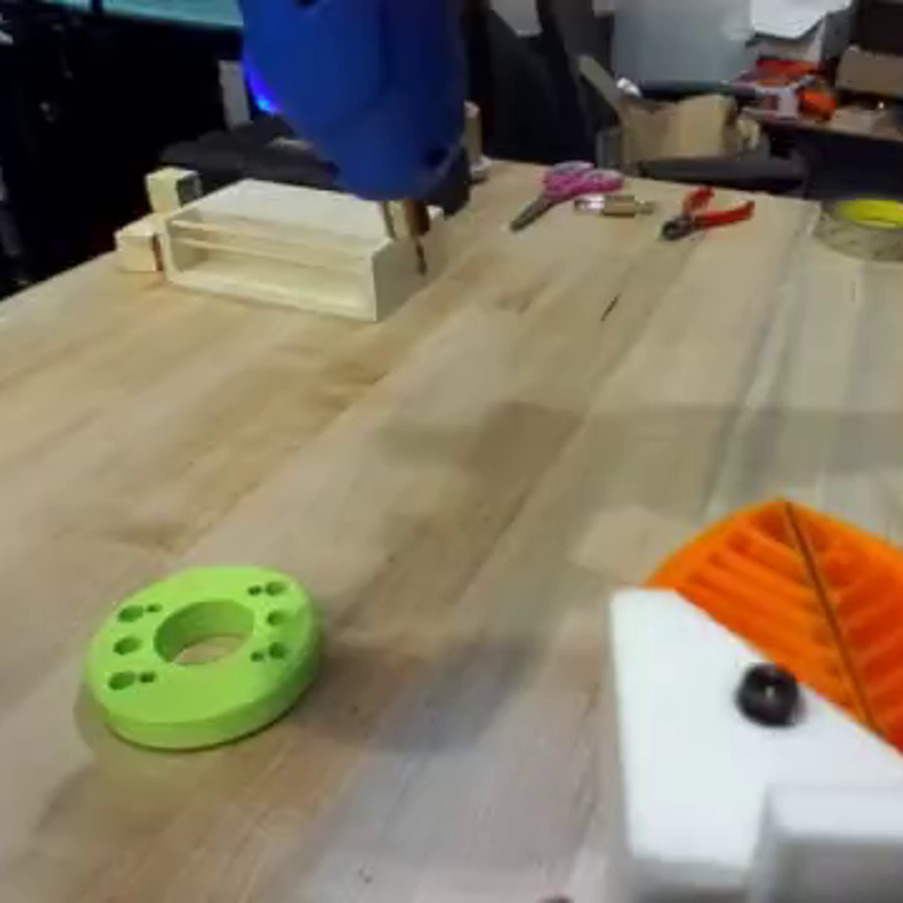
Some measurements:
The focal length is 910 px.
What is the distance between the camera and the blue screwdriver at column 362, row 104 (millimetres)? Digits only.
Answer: 195
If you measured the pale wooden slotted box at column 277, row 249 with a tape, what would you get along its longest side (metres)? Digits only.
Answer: 0.199
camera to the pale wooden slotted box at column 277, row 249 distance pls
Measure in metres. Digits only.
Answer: 0.677
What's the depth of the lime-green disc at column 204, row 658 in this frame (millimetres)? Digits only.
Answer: 375
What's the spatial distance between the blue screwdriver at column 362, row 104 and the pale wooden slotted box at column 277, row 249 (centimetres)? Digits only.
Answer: 51.7
